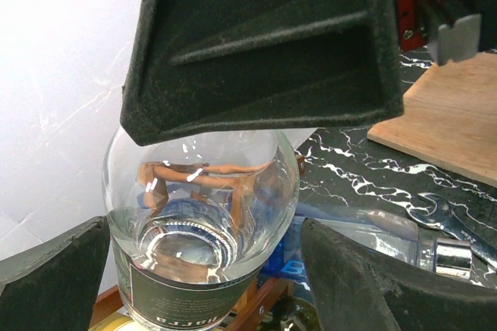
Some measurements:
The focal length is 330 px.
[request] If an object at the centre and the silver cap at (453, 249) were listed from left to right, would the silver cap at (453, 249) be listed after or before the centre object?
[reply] After
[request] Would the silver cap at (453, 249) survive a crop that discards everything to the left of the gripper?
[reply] Yes
